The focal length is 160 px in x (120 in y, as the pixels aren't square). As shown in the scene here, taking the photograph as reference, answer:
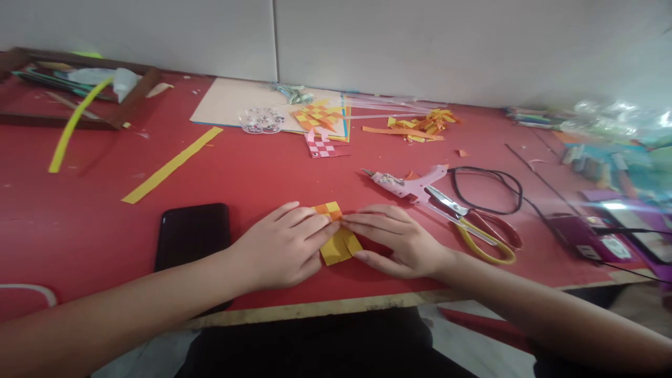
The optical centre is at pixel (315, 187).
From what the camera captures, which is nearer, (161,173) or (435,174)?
(161,173)

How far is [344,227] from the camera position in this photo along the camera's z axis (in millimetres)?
241

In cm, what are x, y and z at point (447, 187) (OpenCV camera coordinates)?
(26.1, -0.1, 32.7)

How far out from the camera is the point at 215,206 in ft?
0.743

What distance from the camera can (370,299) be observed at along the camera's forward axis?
0.208 m

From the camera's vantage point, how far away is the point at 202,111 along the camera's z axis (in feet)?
1.047

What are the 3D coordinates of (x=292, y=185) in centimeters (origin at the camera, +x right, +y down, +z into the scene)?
(-3.8, -0.5, 27.0)

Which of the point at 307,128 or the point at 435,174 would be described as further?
the point at 307,128

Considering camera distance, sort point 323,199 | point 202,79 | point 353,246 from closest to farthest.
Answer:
1. point 353,246
2. point 323,199
3. point 202,79

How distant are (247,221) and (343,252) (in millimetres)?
145

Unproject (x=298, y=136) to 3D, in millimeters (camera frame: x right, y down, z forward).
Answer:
(-34, -134, 327)

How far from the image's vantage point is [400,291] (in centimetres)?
21.6

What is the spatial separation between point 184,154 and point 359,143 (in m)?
0.318

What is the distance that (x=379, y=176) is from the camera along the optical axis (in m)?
0.282

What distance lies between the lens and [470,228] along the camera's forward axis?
26.8cm

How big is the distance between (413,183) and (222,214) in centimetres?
30.3

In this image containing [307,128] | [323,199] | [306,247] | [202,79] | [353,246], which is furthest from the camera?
[202,79]

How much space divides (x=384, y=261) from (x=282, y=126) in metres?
0.339

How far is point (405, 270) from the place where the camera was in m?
0.188

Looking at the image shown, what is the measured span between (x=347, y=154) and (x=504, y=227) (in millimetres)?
321

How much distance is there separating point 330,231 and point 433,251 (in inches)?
4.91

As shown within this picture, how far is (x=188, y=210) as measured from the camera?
22.1 cm

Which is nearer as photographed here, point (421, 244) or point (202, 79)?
point (421, 244)
